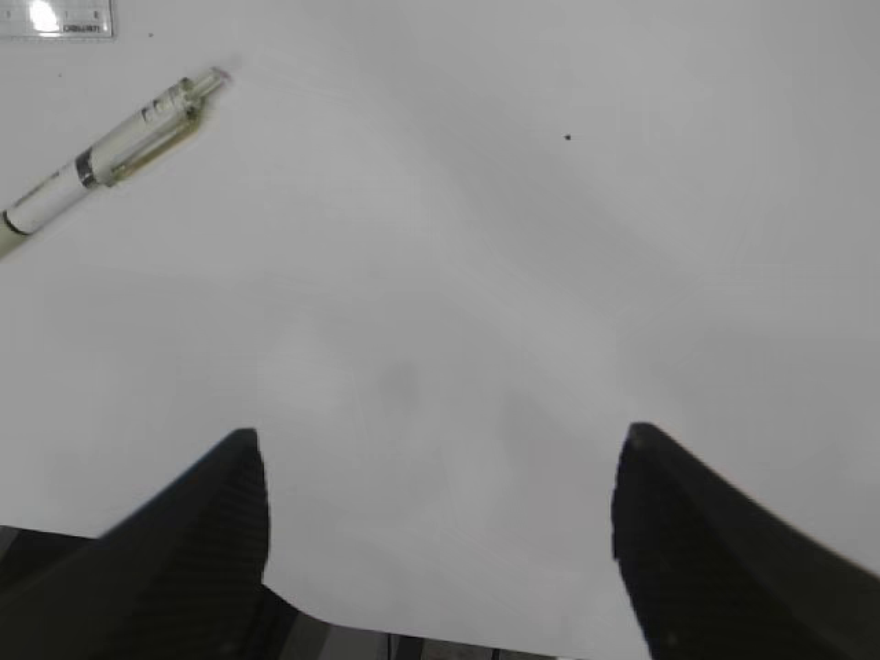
Is the cream pen near (103, 150) less than 100 mm from where the fingers end? Format: JSON
=> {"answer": false}
